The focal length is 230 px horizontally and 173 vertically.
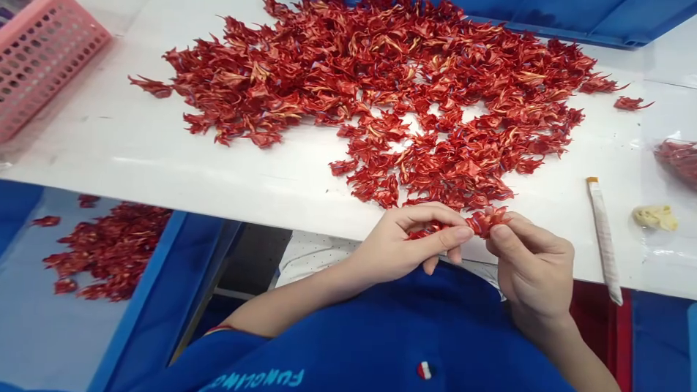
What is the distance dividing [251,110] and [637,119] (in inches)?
20.91

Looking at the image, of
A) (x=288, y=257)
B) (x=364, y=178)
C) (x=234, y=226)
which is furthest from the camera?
(x=234, y=226)

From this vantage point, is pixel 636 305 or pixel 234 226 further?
pixel 234 226

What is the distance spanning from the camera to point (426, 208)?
7.60 inches

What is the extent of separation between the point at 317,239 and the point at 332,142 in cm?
19.6

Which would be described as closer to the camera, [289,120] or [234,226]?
[289,120]

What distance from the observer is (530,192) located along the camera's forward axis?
245 mm

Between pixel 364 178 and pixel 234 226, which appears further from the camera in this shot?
pixel 234 226

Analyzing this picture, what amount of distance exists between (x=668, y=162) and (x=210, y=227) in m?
0.759

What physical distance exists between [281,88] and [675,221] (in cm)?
51.3

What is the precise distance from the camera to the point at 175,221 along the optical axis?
465 mm

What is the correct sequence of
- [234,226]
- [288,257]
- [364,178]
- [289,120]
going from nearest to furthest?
[364,178] < [289,120] < [288,257] < [234,226]

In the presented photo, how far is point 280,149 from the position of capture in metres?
0.321

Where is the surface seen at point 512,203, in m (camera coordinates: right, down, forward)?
(0.200, 0.016, 0.248)

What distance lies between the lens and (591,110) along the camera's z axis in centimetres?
23.0

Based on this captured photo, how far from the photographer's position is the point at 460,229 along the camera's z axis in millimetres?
173

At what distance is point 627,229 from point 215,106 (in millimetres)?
543

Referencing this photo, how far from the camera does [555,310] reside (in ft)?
0.529

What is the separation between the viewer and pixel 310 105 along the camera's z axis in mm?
288

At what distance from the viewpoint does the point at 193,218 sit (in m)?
0.499

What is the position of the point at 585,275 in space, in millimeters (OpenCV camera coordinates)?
(272, 126, 225)

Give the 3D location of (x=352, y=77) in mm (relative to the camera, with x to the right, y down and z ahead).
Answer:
(3, -210, 290)

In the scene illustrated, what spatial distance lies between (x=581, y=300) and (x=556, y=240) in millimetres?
412
